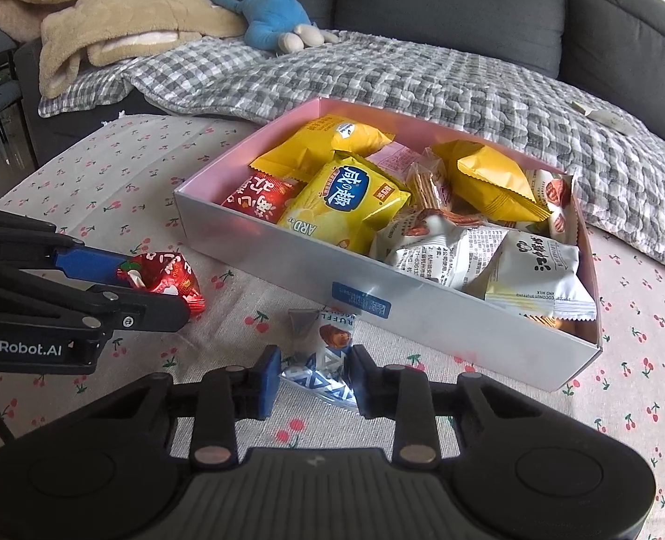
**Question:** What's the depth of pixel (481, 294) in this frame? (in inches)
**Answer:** Estimated at 6.3 inches.

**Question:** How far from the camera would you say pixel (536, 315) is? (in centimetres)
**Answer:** The camera is 14.4 centimetres from pixel (536, 315).

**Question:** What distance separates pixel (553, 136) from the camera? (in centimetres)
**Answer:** Approximately 28.2 centimetres.

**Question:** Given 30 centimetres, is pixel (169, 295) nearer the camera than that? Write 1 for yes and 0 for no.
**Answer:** 1

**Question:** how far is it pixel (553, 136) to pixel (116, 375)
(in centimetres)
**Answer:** Roughly 41.3 centimetres.

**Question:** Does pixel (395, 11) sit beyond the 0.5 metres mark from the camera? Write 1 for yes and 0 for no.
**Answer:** 1

